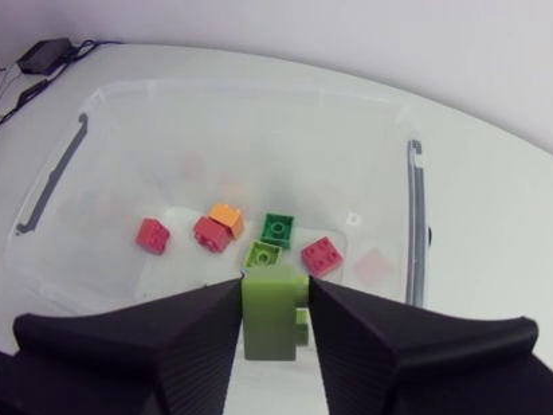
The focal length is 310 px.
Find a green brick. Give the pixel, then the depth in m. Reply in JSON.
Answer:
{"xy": [271, 313], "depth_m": 0.098}

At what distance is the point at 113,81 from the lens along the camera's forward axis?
0.546m

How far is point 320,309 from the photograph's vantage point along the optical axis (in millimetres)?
87

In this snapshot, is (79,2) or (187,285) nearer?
(187,285)

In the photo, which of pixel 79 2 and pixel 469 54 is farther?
pixel 79 2

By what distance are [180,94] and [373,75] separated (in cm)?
37.2

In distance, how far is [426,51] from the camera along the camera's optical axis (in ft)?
1.263

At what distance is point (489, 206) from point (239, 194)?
325mm

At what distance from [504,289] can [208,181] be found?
36.9 cm

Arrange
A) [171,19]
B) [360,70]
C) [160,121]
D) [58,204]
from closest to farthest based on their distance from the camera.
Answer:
[58,204] < [160,121] < [360,70] < [171,19]

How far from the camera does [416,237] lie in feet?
0.527

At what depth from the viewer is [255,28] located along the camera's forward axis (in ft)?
1.599

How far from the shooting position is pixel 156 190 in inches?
13.50

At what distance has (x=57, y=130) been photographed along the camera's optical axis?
1.613 ft

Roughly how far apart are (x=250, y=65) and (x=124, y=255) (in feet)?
1.302

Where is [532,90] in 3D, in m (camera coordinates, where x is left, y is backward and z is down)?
(-0.400, -0.326, -0.182)

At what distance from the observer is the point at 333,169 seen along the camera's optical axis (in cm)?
25.7

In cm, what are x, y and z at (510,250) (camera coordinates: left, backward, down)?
(-30.1, -30.6, 5.6)
